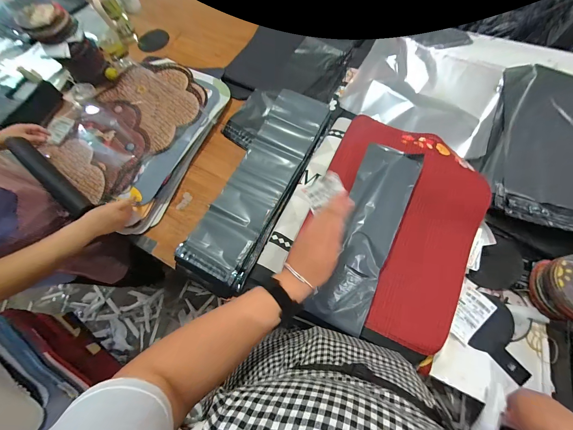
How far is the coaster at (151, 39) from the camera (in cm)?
101.3
